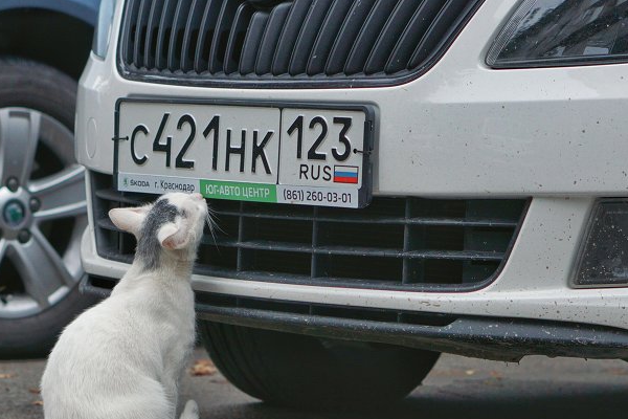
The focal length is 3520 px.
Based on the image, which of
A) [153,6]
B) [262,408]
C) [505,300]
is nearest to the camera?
[505,300]

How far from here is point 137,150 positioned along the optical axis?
7.60 meters

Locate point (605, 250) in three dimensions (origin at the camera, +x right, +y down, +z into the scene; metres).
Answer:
(0.53, 0.07, 6.38)

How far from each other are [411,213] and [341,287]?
0.30 m

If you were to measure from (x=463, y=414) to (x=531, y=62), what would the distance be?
3.28 m

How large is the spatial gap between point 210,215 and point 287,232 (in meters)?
0.26

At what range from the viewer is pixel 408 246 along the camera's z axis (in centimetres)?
676

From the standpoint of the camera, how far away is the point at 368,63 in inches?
268

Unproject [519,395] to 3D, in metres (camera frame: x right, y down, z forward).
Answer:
(0.60, 0.54, 10.30)

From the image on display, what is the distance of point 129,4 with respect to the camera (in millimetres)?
8090

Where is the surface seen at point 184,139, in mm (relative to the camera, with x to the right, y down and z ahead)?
(-270, -145, 7354)

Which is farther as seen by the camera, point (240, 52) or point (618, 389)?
point (618, 389)

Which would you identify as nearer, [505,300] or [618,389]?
[505,300]

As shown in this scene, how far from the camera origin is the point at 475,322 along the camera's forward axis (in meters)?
6.60

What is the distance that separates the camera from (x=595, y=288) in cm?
641

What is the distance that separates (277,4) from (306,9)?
0.46 ft

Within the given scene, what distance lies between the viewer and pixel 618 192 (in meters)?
6.27

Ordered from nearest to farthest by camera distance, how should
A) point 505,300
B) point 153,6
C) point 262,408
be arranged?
point 505,300, point 153,6, point 262,408

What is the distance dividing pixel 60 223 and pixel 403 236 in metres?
4.13

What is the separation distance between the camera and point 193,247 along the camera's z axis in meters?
7.19

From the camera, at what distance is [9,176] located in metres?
10.4

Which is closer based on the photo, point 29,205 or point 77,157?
point 77,157

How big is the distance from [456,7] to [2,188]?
3903 mm
